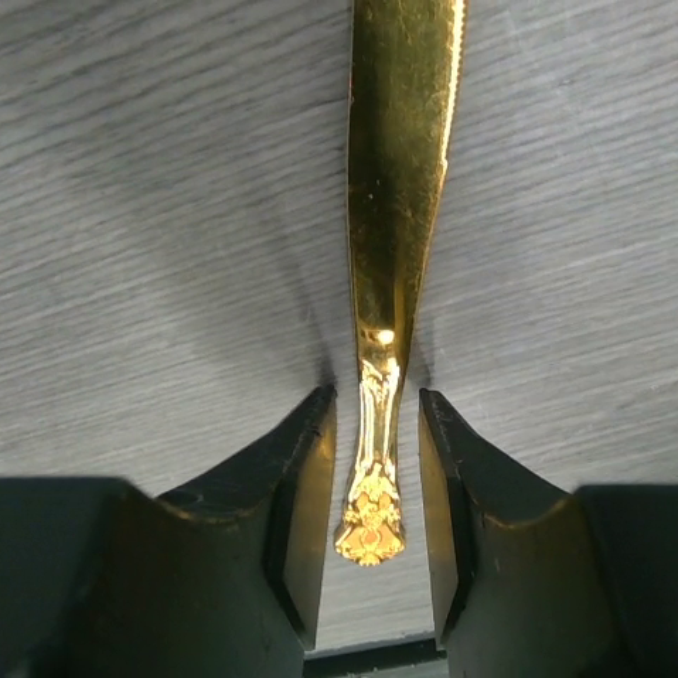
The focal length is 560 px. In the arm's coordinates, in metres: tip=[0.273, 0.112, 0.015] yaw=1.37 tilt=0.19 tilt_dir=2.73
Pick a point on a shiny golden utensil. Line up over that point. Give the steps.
Shiny golden utensil: at (406, 40)
Going straight down, the gripper lands at: (375, 404)
Error right in the image: about 0.005 m
Error up in the image: about 0.089 m
Image right, in the arm's axes = (cos(yaw), sin(yaw)) = (cos(1.37), sin(1.37)) = (0.199, 0.980)
Image up, in the arm's axes = (-sin(yaw), cos(yaw)) = (-0.980, 0.199)
Move = error right * image right + error up * image up = 0.005 * (0.199, 0.980) + 0.089 * (-0.980, 0.199) = (-0.086, 0.023) m
Goal = tip + move = (0.273, 0.112) + (-0.086, 0.023) = (0.187, 0.135) m
Distance to move = sqrt((-0.086)^2 + 0.023^2) = 0.089 m
Lined up before moving (within 0.02 m)? 0.089 >= 0.02, so no
